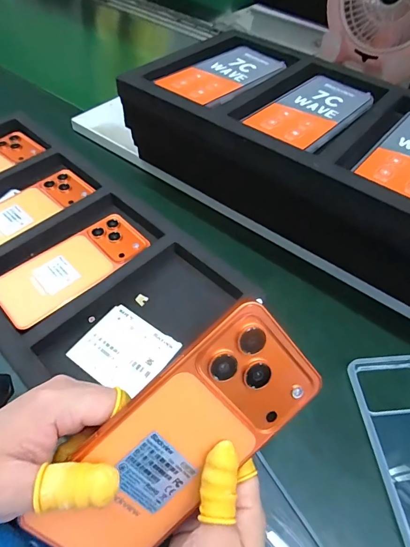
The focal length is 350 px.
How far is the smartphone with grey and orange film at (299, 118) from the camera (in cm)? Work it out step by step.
Edge pixels: (242, 123), (373, 98)
Physical span ≈ 14.2 cm
Span in pixels = √((373 - 242)² + (123 - 98)²) = 133 px
Depth = focal length × physical span / span in pixels = 350 × 14.2 / 133 = 37.4 cm
